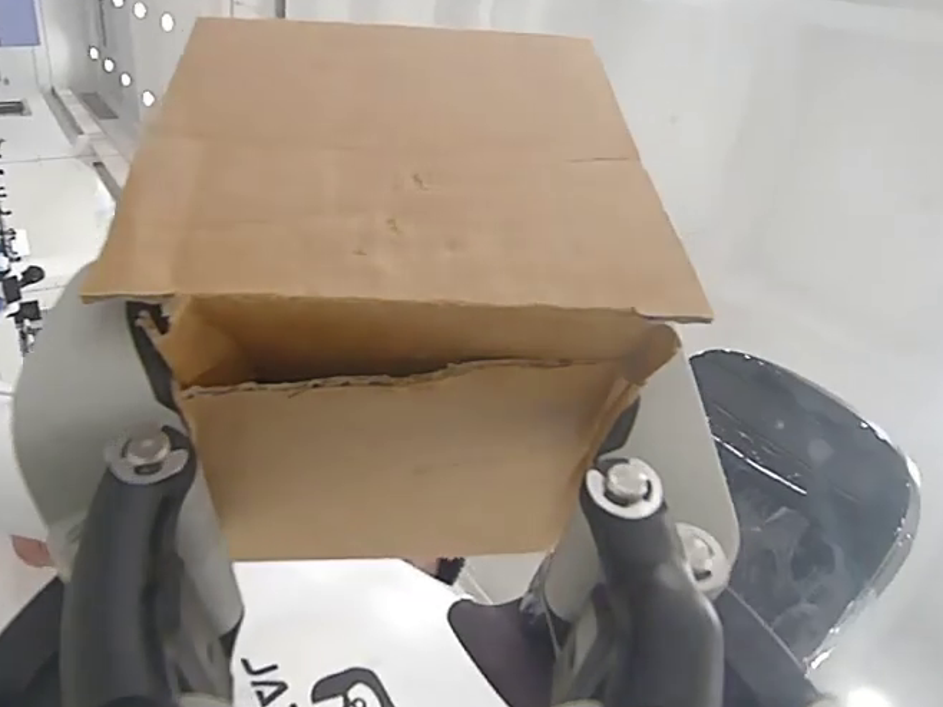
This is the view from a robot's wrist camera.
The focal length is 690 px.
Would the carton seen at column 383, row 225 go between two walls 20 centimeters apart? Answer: yes
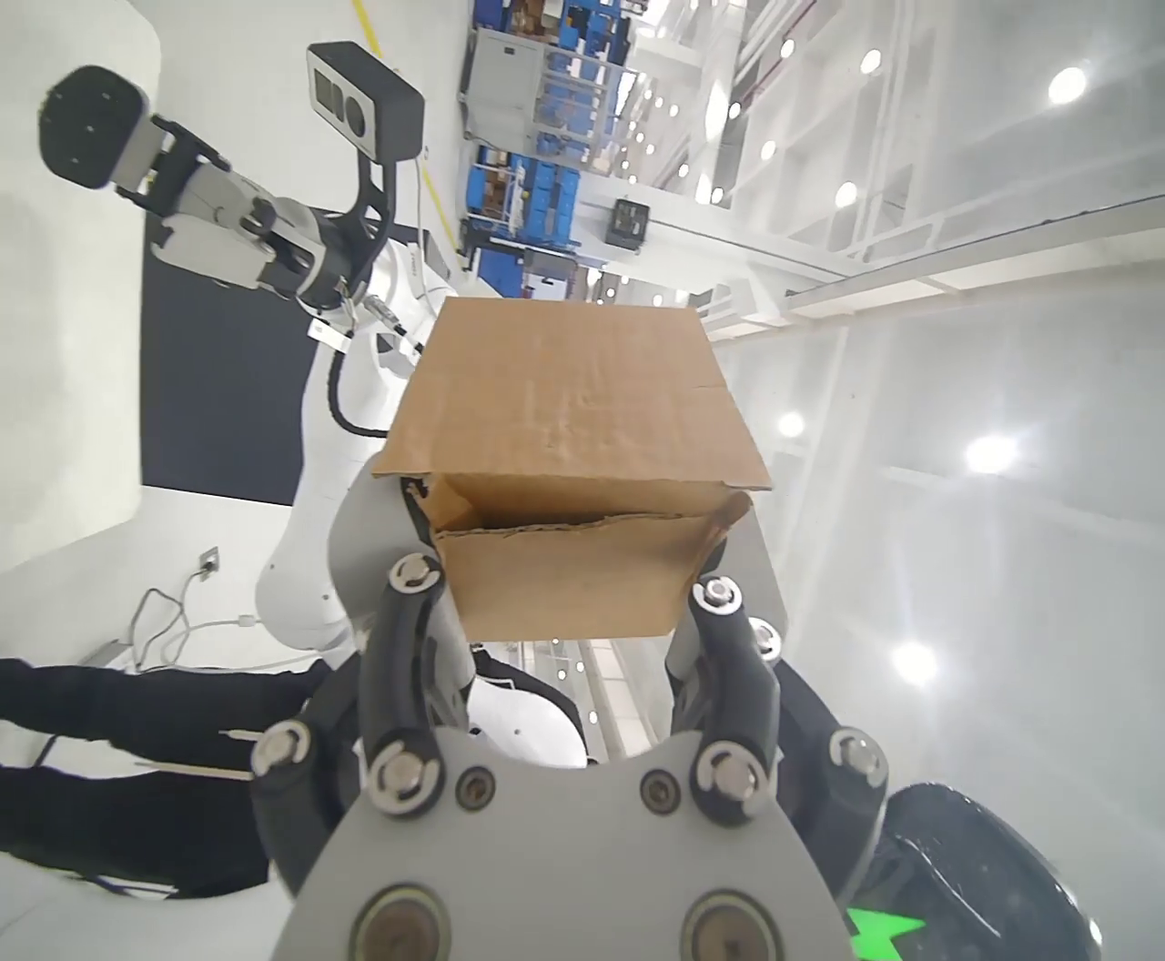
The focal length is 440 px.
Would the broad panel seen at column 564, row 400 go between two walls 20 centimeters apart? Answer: yes
